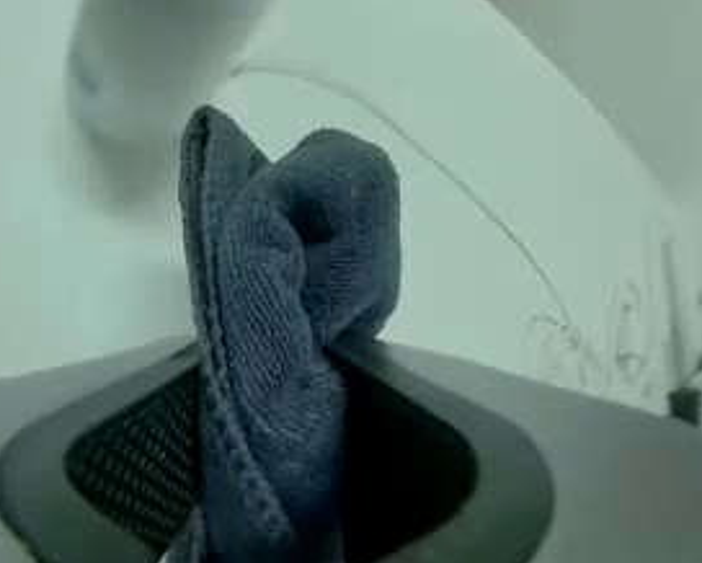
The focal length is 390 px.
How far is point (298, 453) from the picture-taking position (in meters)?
0.099

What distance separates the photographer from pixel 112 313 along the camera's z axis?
15.3cm

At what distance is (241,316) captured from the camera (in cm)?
9.5

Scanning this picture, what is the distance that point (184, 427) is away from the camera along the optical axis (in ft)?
0.319

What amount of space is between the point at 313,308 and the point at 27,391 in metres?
0.070

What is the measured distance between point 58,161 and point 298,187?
125 mm

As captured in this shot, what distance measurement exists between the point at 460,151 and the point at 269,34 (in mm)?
178

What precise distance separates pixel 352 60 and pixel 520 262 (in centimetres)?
21.3

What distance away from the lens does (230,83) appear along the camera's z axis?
0.192 m

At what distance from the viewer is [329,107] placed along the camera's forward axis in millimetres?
231

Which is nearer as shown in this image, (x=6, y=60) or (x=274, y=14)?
(x=6, y=60)

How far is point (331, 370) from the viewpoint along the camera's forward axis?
0.105m

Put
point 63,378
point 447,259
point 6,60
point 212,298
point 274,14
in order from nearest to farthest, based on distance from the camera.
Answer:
1. point 63,378
2. point 212,298
3. point 6,60
4. point 274,14
5. point 447,259

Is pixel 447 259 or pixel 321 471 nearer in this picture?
pixel 321 471

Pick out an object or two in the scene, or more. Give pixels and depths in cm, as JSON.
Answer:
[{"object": "cloth", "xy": [274, 272], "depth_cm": 9.6}]

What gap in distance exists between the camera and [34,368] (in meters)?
0.134

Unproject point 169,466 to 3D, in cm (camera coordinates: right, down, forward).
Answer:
(-4.3, 4.9, 9.3)

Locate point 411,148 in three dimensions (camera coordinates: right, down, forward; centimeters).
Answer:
(4.6, -9.3, 27.0)
